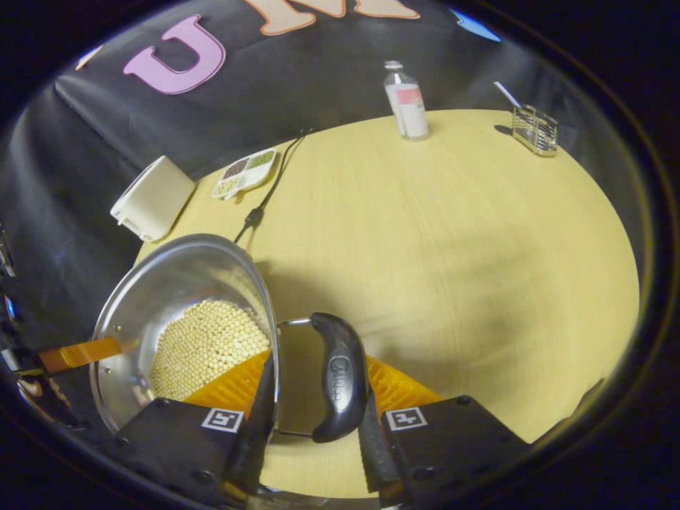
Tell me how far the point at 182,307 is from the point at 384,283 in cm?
23.9

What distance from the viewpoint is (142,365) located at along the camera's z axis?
0.164 metres

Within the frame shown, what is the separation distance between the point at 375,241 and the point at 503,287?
169mm

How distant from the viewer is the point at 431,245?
25.7cm

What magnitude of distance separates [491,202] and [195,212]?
1.977 ft

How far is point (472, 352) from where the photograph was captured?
0.176 meters

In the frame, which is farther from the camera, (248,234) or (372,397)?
(248,234)

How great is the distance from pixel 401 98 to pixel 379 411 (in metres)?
0.454

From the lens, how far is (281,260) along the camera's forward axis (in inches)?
12.23

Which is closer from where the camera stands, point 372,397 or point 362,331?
point 372,397

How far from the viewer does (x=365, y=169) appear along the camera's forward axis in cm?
37.2

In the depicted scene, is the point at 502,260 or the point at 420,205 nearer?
the point at 502,260

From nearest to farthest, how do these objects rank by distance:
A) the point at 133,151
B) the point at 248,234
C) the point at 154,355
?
the point at 154,355, the point at 248,234, the point at 133,151

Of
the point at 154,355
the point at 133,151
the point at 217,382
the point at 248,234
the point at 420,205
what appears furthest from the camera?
the point at 133,151

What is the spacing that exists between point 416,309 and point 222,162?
706mm

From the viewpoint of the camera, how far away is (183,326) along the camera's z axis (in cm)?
20.2

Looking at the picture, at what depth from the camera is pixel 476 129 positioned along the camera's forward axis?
359mm

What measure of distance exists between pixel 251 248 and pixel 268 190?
15.5 centimetres

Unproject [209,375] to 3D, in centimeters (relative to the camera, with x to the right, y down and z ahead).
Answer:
(-12.0, 13.1, 16.0)

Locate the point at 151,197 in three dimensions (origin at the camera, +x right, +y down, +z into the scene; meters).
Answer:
(-0.439, -0.161, 0.388)

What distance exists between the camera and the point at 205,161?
1.902 ft

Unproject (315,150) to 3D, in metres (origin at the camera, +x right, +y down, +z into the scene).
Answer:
(-0.049, -0.269, 0.465)

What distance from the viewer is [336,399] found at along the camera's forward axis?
8.6cm
